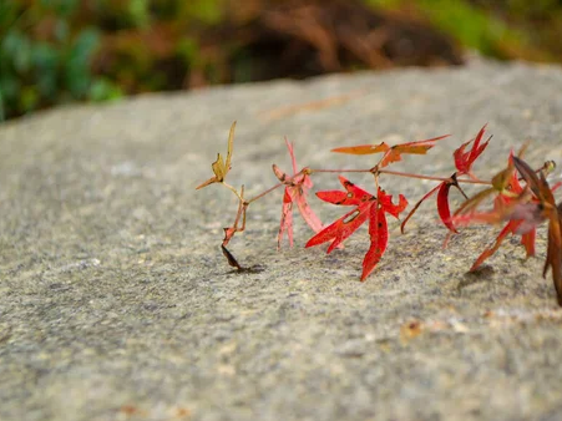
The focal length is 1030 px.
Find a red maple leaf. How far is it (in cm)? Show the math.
Location: (391, 150)
Edges: (332, 151), (447, 136)
Apparent size = sqrt((447 - 332)^2 + (151 - 136)^2) = 116 px
Actual size ≈ 4.5 cm
Depth = focal length * actual size / apparent size = 1030 * 4.5 / 116 = 40.0 cm
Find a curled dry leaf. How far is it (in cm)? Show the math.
Location: (219, 163)
Edges: (198, 189), (234, 121)
Apparent size = sqrt((234 - 198)^2 + (189 - 121)^2) = 77 px
Actual size ≈ 3.0 cm
Depth = focal length * actual size / apparent size = 1030 * 3.0 / 77 = 40.1 cm
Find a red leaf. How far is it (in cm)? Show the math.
Location: (358, 218)
Edges: (307, 247), (400, 194)
Apparent size = sqrt((400 - 307)^2 + (247 - 194)^2) = 107 px
Actual size ≈ 4.2 cm
Depth = focal length * actual size / apparent size = 1030 * 4.2 / 107 = 40.4 cm
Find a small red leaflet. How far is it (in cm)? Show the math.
Location: (295, 197)
Edges: (287, 138), (292, 245)
Apparent size = sqrt((292 - 287)^2 + (245 - 138)^2) = 107 px
Actual size ≈ 4.3 cm
Depth = focal length * actual size / apparent size = 1030 * 4.3 / 107 = 41.4 cm
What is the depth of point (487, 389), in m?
0.33
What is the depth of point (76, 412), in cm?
33.9
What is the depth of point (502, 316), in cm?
36.8
